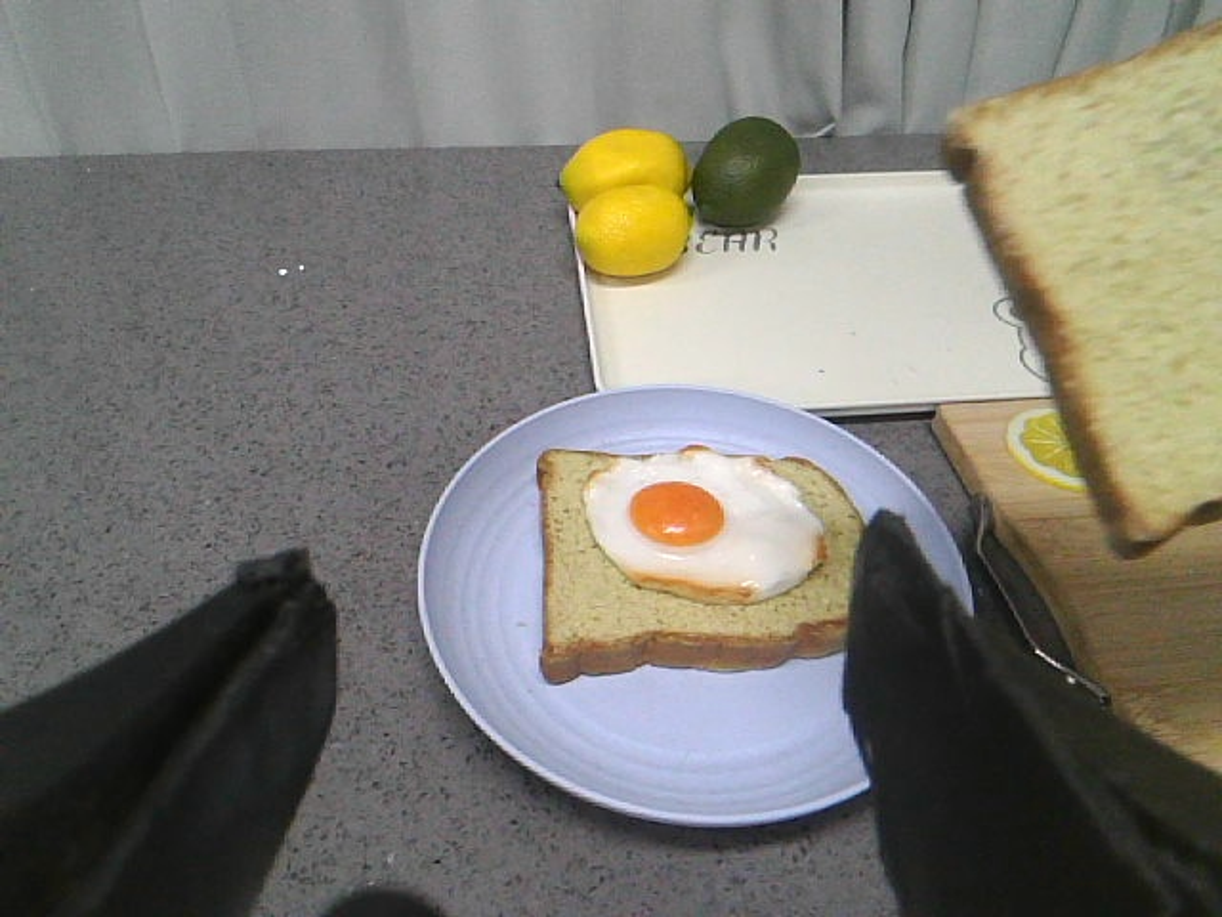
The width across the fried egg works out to 0.099 m.
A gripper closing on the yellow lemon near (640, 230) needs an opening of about 0.072 m.
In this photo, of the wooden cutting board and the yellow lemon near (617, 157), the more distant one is the yellow lemon.
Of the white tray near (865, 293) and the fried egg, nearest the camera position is the fried egg.
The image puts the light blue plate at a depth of 0.353 m.
